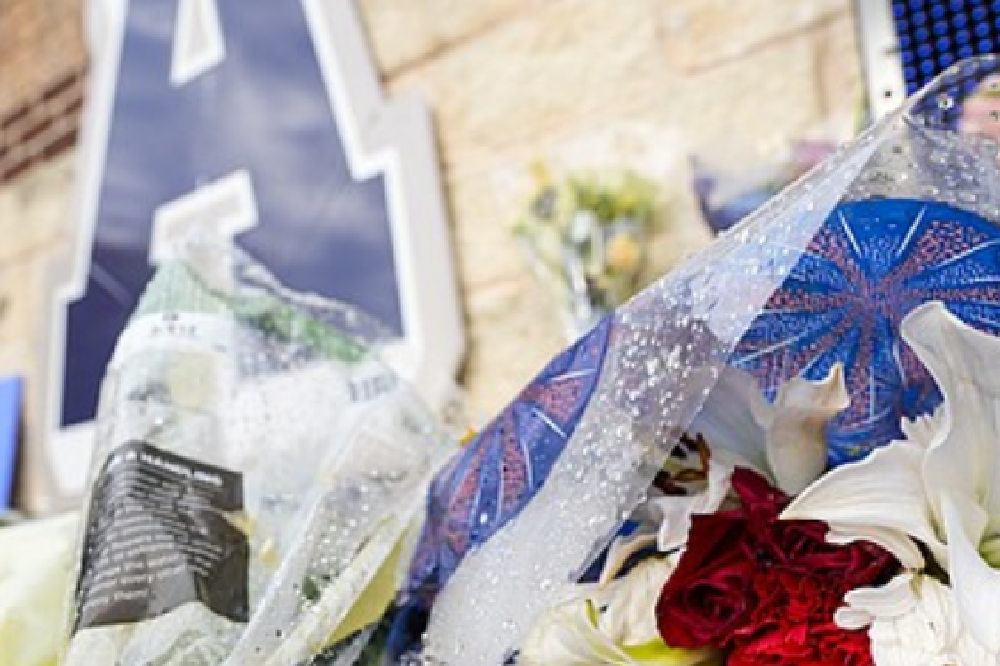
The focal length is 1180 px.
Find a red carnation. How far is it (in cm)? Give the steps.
Position in the image: (750, 563)
Edges: (656, 604), (873, 546)
Apparent span = sqrt((873 - 656)^2 + (604 - 546)^2) = 225 px
Real span ≈ 7.4 cm
Distance = focal length * real span / apparent span = 1180 * 7.4 / 225 = 38.8 cm
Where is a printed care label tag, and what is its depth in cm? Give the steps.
Position in the image: (162, 539)
Edges: (91, 627), (212, 466)
Apparent span = sqrt((212 - 91)^2 + (627 - 466)^2) = 201 px
Real span ≈ 7.5 cm
Distance = focal length * real span / apparent span = 1180 * 7.5 / 201 = 44.0 cm
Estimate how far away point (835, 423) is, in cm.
38.1
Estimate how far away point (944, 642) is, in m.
0.348
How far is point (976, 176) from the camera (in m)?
0.364
